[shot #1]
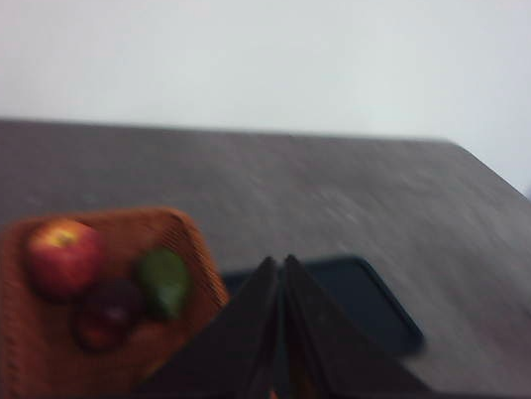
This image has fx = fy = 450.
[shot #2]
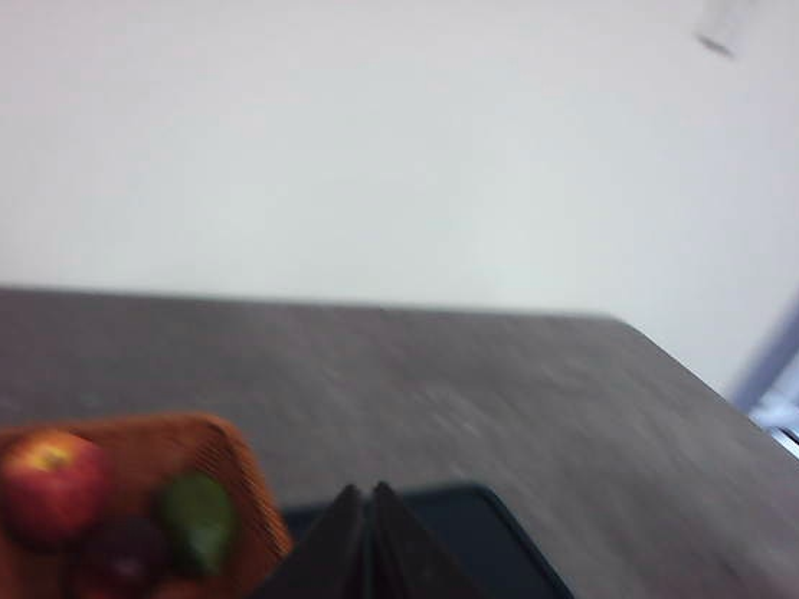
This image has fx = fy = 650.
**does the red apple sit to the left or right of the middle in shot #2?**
left

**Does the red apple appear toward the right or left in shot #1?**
left

